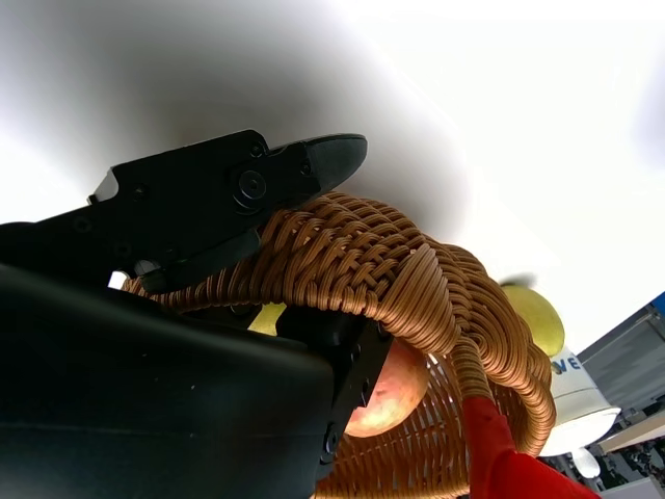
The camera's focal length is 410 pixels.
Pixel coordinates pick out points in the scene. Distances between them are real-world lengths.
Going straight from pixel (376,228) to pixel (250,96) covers 86 millimetres.
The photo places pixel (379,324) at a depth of 121 millimetres.
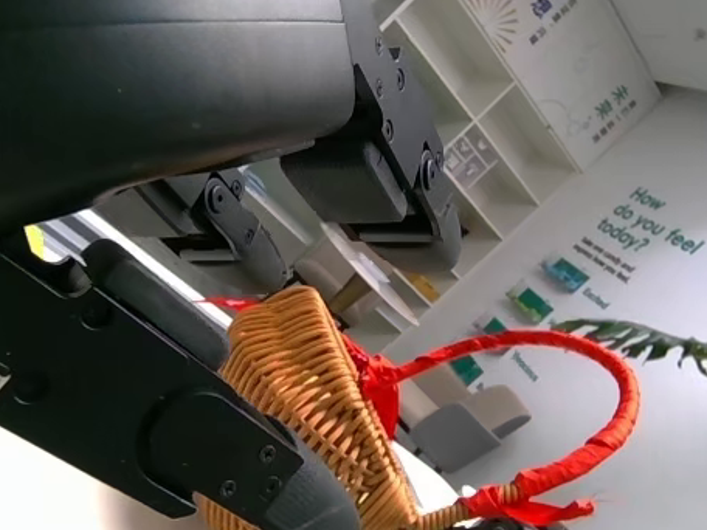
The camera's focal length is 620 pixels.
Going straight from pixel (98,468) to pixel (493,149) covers 4365 millimetres.
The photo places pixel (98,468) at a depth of 89 millimetres.
